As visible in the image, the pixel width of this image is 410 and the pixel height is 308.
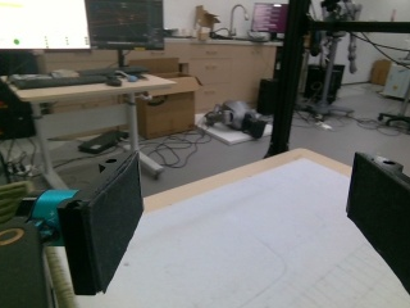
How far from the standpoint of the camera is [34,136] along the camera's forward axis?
253.4 cm

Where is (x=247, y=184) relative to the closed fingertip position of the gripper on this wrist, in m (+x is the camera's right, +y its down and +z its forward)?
(0.077, 0.057, 0.480)

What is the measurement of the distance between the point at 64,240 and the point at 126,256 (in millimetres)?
364

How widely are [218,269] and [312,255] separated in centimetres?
14.4

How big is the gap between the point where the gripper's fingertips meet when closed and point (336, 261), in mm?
364

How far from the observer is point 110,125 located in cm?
197.6

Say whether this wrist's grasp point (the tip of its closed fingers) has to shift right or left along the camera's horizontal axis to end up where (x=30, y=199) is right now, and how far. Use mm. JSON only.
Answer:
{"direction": "left", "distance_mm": 65}

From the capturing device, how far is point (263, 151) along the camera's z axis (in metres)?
2.384

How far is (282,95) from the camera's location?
1.481 meters

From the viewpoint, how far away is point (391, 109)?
153.65 inches

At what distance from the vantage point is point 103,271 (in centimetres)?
7.2

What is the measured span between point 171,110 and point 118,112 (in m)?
0.692

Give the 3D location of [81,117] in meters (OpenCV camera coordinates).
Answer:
(-0.799, -0.237, 1.836)

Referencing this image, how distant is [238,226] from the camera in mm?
463

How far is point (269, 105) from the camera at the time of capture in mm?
3277

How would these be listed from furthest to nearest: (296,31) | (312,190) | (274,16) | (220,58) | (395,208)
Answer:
1. (274,16)
2. (220,58)
3. (296,31)
4. (312,190)
5. (395,208)

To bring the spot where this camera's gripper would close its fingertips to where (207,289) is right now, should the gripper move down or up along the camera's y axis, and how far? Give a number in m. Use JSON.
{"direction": "down", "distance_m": 0.163}

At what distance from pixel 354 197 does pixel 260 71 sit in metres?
3.639

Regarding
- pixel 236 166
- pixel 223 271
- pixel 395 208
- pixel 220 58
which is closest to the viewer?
pixel 395 208

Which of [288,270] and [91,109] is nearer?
[288,270]

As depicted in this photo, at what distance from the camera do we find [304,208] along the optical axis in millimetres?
516

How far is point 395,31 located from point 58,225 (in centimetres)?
129.8

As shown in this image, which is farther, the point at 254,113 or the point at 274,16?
the point at 274,16

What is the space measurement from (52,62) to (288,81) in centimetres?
171.3

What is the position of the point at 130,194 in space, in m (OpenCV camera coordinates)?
(-0.024, 0.013, 0.091)

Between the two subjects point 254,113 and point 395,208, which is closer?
point 395,208

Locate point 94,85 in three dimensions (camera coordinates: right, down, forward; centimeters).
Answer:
(-59.4, -36.9, 151.9)
